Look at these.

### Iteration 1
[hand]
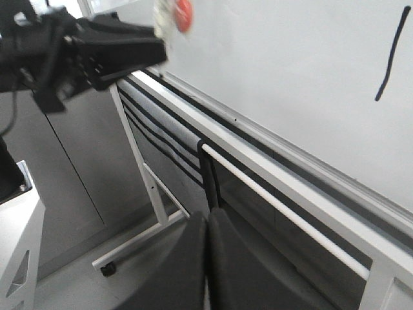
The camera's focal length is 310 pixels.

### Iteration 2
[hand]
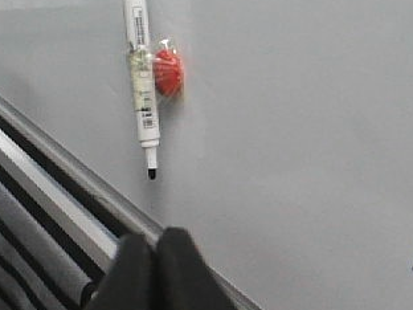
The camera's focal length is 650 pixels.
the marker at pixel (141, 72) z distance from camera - 39 centimetres
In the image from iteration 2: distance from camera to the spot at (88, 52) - 49 centimetres
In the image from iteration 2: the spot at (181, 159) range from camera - 41 centimetres
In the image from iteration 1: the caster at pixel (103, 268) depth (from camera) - 120 centimetres
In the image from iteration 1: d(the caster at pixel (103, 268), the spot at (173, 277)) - 127 centimetres
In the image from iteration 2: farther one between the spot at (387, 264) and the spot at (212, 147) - the spot at (212, 147)
